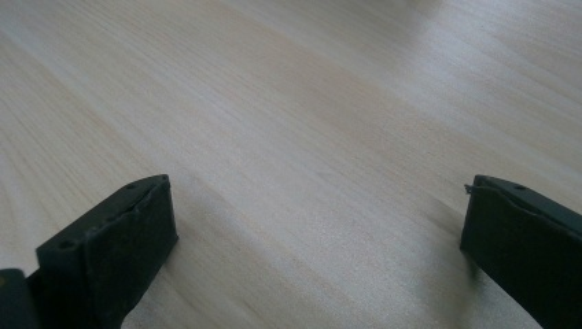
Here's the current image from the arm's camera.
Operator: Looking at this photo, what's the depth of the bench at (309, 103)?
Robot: about 123 mm
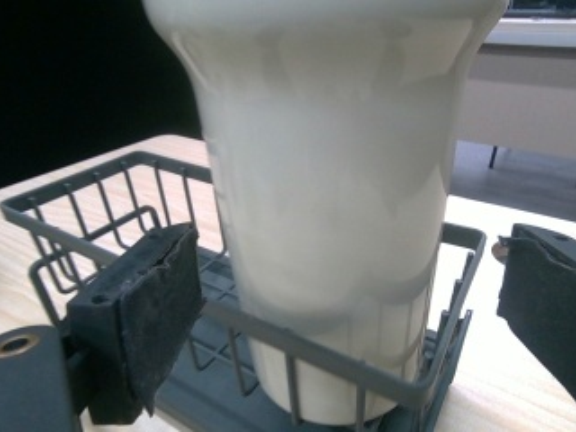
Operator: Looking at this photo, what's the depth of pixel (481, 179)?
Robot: about 1985 mm
